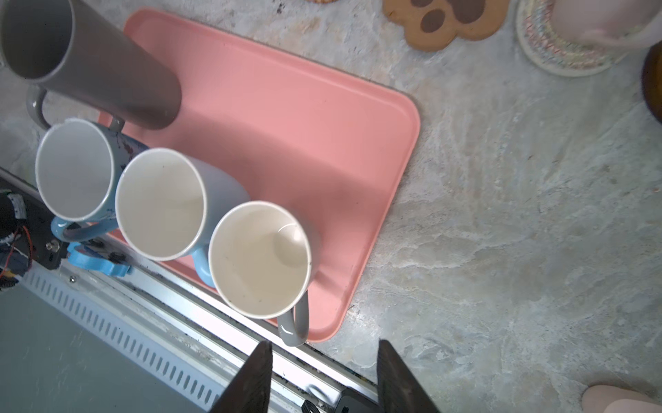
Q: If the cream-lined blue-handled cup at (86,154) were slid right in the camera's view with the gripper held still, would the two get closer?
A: yes
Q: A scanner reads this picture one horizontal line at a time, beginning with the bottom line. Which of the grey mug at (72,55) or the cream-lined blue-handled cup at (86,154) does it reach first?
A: the cream-lined blue-handled cup
